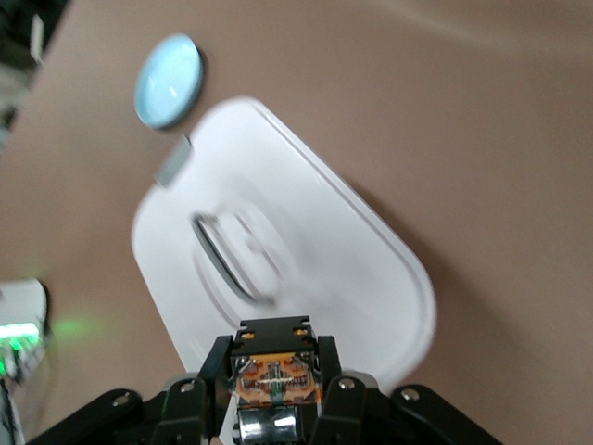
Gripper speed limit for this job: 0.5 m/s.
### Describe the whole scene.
A white rounded-rectangular object with a metal handle rests on a brown surface, with a small round light-blue object near one end of it. Black gripper parts and an exposed orange circuit board show at the bottom. At the left edge there is a pale device with glowing green lights.

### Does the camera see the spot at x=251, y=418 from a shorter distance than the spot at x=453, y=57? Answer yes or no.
yes

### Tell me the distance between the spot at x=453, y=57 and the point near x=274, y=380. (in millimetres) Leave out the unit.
425

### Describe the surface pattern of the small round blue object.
Plain, with no visible pattern

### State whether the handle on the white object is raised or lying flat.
Raised

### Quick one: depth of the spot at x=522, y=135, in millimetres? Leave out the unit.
369

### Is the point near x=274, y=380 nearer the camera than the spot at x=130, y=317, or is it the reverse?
point near x=274, y=380

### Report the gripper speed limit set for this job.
The gripper speed limit is 0.5 m/s.

